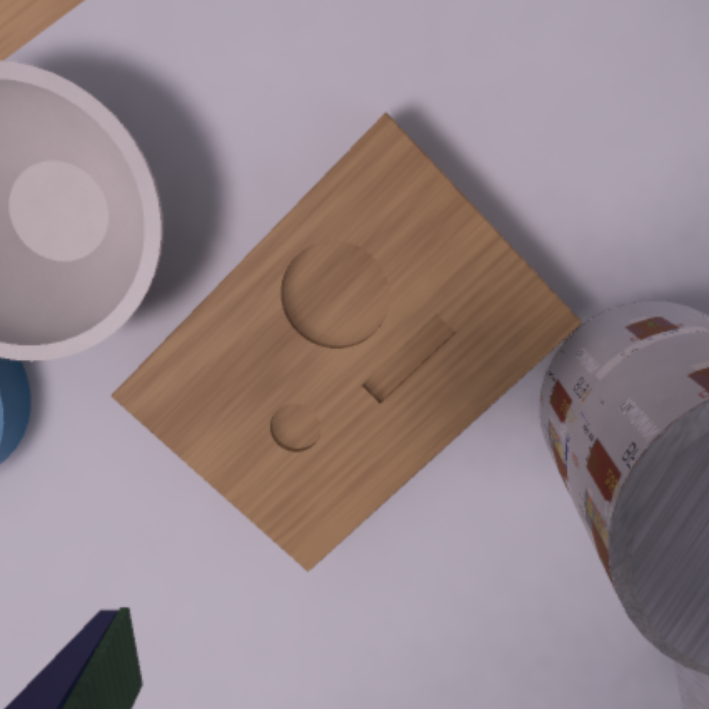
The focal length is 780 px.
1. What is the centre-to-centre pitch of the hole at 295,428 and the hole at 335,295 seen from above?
0.05 metres
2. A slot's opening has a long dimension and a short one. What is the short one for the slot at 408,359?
0.01 metres
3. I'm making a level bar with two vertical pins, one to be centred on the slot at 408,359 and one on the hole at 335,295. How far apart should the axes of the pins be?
0.03 metres
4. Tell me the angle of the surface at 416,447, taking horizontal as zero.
0°
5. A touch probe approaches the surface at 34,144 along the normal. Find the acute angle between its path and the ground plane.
49°
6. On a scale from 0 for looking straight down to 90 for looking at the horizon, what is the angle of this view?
14°
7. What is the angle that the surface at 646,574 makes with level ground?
0°
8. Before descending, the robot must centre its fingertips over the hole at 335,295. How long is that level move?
0.05 metres
